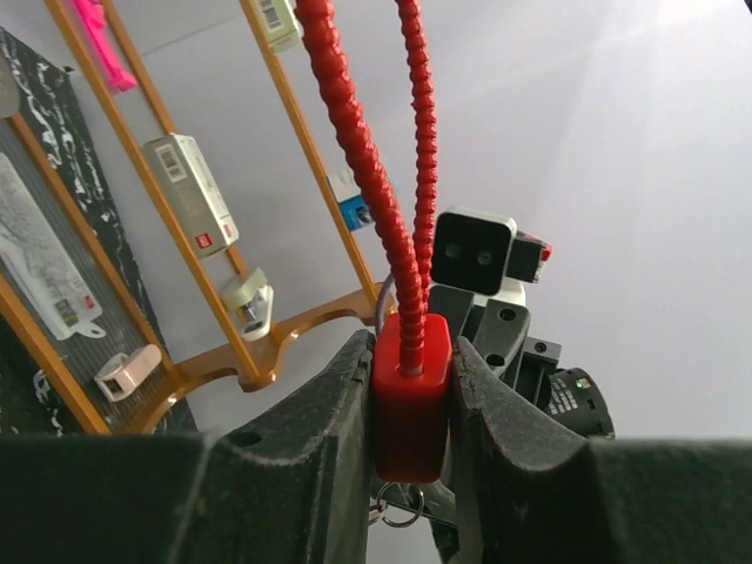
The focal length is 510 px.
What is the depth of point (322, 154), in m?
0.767
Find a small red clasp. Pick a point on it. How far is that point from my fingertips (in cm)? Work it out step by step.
Where the fingertips would meet: at (412, 347), depth ≈ 14.9 cm
Small red clasp: at (410, 396), depth ≈ 11.3 cm
Ahead = object depth − fingertip depth = 11.3 − 14.9 = -3.6 cm
Right of the fingertips ≈ 0.0 cm
Down from the fingertips ≈ 0.7 cm
Total distance = √(ahead² + right² + down²) = √((-3.6)² + 0.0² + 0.7²) = 3.7 cm
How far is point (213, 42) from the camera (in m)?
0.770
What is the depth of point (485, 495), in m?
0.073
